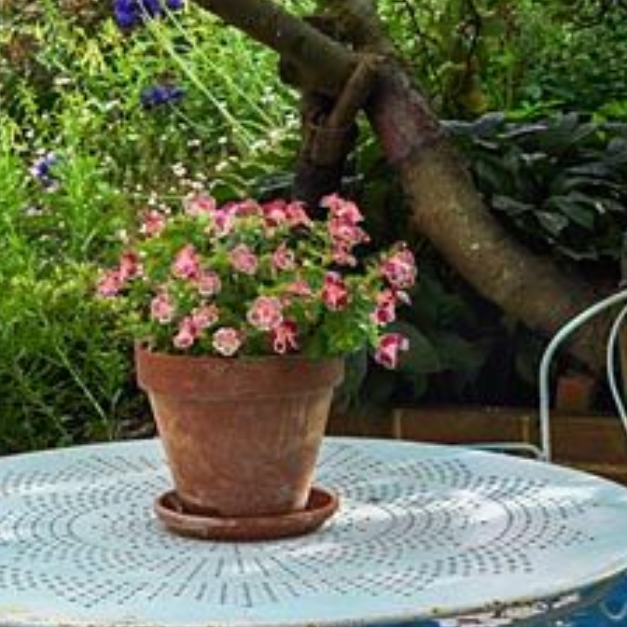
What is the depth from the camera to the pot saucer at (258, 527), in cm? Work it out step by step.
Edges: (155, 514), (337, 509)
Physical size across the view ≈ 22.4 cm
Size in the image = √((337 - 155)² + (514 - 509)²) = 182 px
Focal length ≈ 2260 px
Distance from the camera = focal length × physical size / size in the image = 2260 × 22.4 / 182 = 278.2 cm
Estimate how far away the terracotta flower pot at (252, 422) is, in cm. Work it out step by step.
Edges: (135, 367), (345, 367)
Physical size across the view ≈ 25.5 cm
Size in the image = 345 - 135 = 210 px
Distance from the camera = focal length × physical size / size in the image = 2260 × 25.5 / 210 = 274.4 cm
